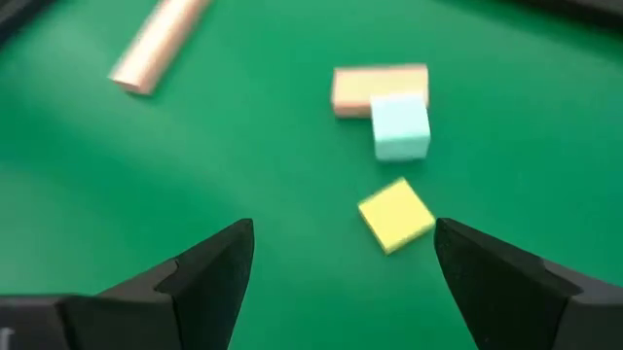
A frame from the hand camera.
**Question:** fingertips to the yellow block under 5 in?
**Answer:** Yes.

